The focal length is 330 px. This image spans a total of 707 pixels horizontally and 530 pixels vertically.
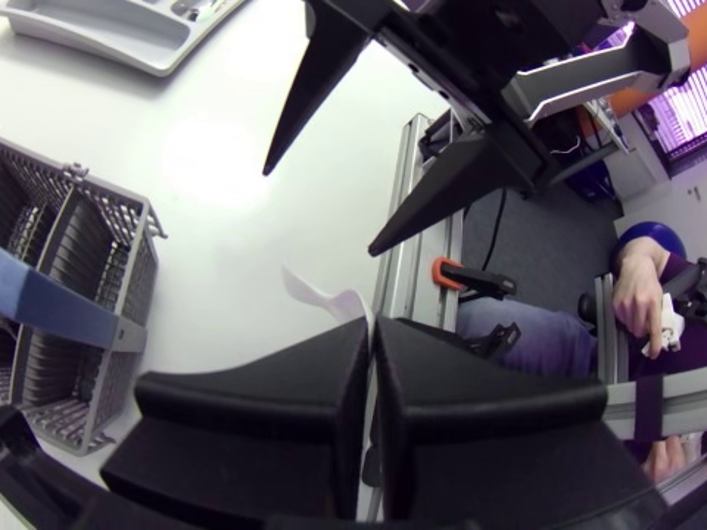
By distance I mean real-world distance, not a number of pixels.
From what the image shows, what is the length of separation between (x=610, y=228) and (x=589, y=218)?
551mm

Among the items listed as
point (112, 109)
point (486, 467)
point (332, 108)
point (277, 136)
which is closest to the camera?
point (486, 467)

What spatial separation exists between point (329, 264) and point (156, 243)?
16.9 cm

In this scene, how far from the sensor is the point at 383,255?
35.8 cm

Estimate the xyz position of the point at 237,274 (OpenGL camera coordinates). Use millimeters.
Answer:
(-105, -10, -290)

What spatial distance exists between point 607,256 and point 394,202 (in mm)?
2911

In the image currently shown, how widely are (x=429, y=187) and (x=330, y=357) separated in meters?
0.10

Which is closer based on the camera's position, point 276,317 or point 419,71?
point 419,71

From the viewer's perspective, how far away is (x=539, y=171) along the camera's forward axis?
148 millimetres

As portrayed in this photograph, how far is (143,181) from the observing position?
0.27m

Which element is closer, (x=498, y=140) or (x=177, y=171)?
(x=498, y=140)

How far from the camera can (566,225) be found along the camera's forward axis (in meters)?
2.02

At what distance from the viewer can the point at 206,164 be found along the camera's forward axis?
0.30 m

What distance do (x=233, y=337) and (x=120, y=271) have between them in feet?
0.38

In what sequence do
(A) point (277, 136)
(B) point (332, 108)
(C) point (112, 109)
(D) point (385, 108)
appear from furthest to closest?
1. (D) point (385, 108)
2. (B) point (332, 108)
3. (C) point (112, 109)
4. (A) point (277, 136)

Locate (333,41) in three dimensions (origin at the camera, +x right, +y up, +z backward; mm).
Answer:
(-9, 86, -109)

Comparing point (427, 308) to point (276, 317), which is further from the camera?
point (427, 308)

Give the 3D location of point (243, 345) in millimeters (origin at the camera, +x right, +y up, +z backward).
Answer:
(-96, -71, -276)

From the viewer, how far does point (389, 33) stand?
12.1 cm

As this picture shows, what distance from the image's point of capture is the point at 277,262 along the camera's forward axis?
1.016 ft

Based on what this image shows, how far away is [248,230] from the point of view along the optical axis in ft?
1.00

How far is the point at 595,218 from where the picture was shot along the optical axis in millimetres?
2376

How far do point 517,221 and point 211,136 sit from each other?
1.78m
